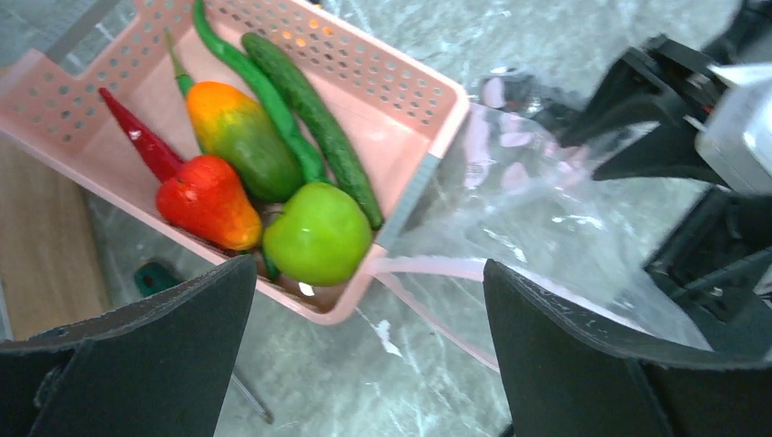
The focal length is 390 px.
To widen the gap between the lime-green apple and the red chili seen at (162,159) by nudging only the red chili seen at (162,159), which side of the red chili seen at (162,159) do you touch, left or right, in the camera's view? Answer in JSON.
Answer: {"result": "right"}
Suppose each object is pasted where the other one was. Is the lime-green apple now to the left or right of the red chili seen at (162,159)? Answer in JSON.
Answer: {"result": "left"}
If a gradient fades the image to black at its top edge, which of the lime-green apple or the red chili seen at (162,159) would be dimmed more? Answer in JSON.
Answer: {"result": "the red chili"}
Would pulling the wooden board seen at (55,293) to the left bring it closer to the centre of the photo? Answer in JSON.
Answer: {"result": "no"}
